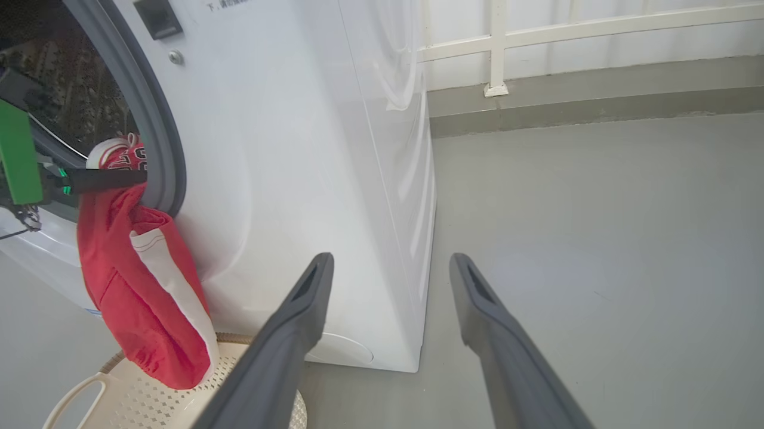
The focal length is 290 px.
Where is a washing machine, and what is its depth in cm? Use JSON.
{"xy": [269, 94], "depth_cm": 15.7}
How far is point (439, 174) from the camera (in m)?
0.772
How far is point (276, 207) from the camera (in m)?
0.215
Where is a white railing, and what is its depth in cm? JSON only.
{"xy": [518, 39], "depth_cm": 79.2}
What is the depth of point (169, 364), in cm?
31.6
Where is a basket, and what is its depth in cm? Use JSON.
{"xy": [136, 403], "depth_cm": 39.4}
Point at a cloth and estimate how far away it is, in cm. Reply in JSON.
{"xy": [139, 270], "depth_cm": 26.9}
